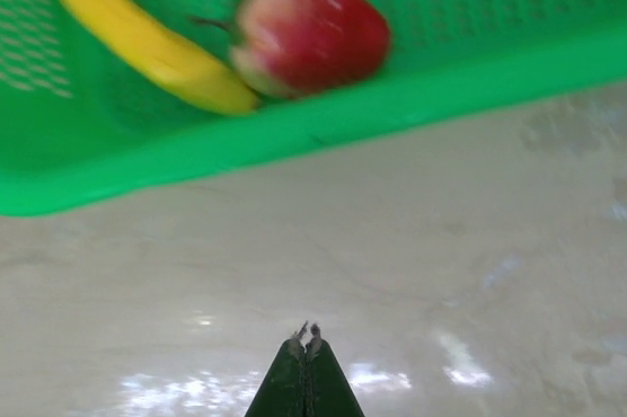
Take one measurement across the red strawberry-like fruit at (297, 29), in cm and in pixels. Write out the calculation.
Real size ≈ 7.2 cm
Edges: (235, 22), (389, 40)
Size in the image = √((389 − 235)² + (40 − 22)²) = 155 px
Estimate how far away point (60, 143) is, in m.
0.207
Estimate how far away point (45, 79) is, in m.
0.226
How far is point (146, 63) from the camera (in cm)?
21.2
